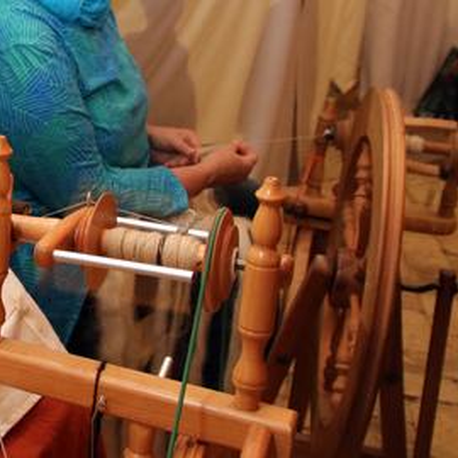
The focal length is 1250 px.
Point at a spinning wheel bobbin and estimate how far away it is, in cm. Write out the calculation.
Position in the image: (217, 251)
Edges: (77, 231), (234, 265)
Size in the image = √((234 − 77)² + (265 − 231)²) = 161 px
Physical size ≈ 12.8 cm
Distance from the camera = focal length × physical size ÷ size in the image = 1250 × 12.8 ÷ 161 = 99.4 cm
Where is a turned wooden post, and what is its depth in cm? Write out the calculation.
Position in the image: (258, 297)
Edges: (246, 409), (272, 178)
Size in the image = √((272 − 246)² + (409 − 178)²) = 232 px
Physical size ≈ 17.2 cm
Distance from the camera = focal length × physical size ÷ size in the image = 1250 × 17.2 ÷ 232 = 92.7 cm
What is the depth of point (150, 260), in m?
0.983
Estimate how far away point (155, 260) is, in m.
0.982
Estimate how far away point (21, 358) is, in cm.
100.9
